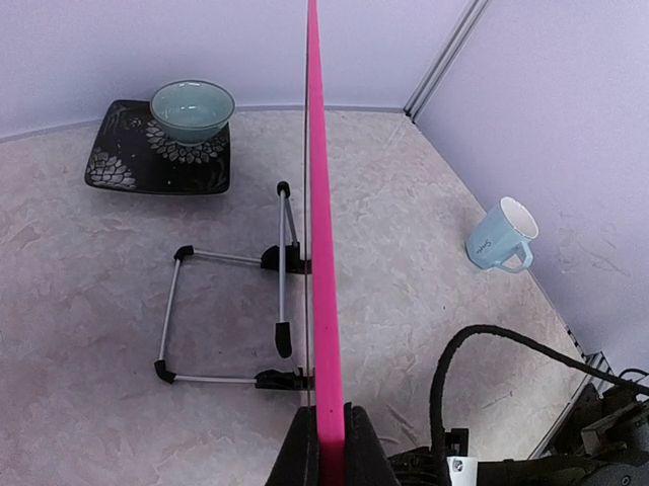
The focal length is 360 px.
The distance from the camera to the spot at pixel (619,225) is 0.519 m.
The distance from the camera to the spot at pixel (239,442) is 0.295 m.
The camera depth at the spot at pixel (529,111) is 0.621 m.
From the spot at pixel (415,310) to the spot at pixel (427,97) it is 0.598 m.
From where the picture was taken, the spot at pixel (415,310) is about 0.467 m away.
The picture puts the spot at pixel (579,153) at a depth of 0.555 m.
